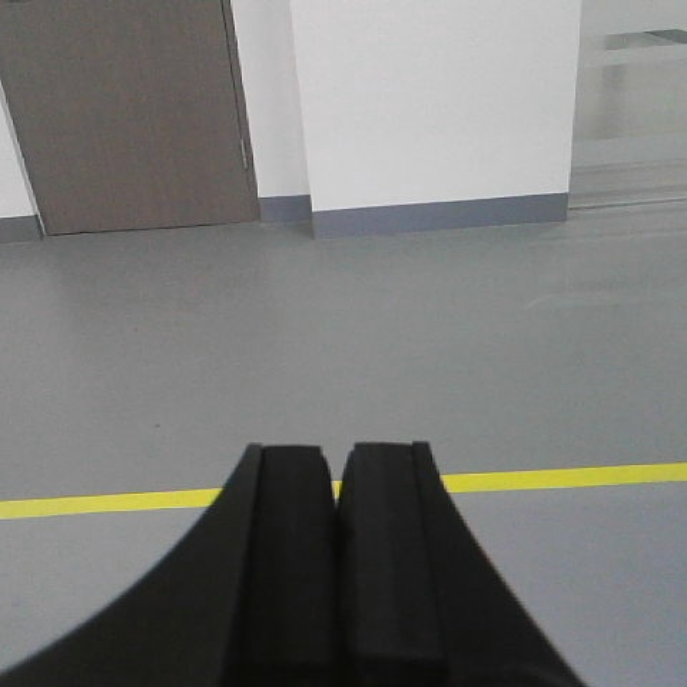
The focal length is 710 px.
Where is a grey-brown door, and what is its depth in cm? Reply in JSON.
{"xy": [128, 116], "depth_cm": 272.3}
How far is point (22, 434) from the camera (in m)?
1.70
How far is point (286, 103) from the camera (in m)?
2.69
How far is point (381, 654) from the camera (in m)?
0.07
